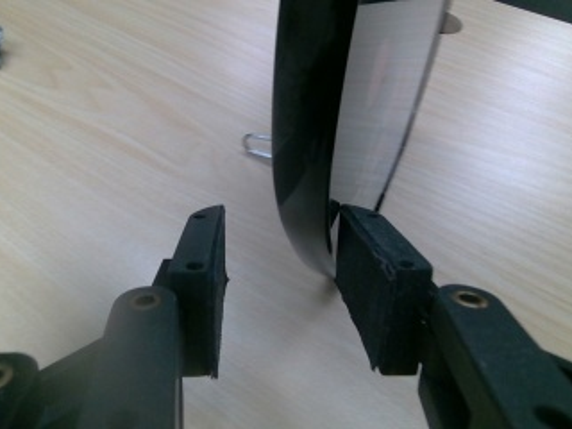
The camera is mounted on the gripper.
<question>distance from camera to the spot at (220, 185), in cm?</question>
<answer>Estimated at 21.4 centimeters.</answer>
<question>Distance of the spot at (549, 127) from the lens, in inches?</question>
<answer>Estimated at 11.4 inches.</answer>
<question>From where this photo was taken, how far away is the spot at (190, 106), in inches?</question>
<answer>It's roughly 9.9 inches from the lens.</answer>
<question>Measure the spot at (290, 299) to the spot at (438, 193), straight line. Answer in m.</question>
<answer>Just about 0.114 meters.</answer>
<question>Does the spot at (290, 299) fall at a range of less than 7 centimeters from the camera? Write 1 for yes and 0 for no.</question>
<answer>0</answer>
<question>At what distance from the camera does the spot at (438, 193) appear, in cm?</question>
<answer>Maybe 23.4 centimeters.</answer>
